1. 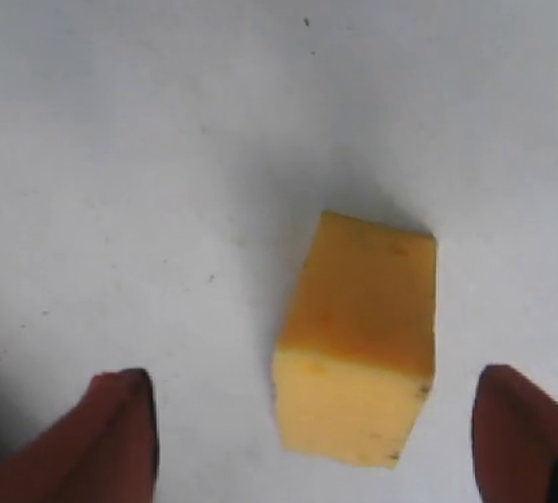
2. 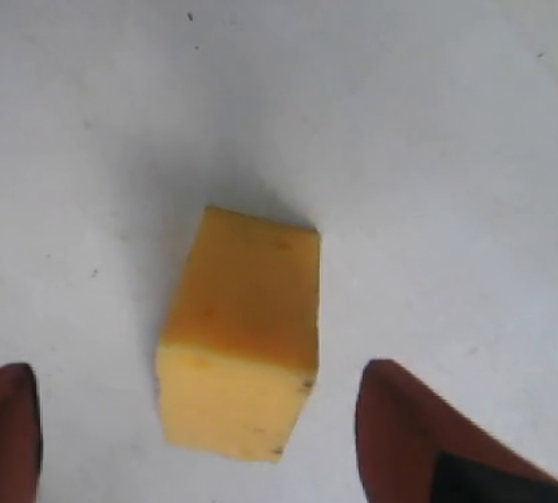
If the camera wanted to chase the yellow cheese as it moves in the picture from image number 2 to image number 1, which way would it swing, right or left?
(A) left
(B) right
(B) right
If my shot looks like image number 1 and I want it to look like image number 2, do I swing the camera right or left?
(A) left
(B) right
(B) right
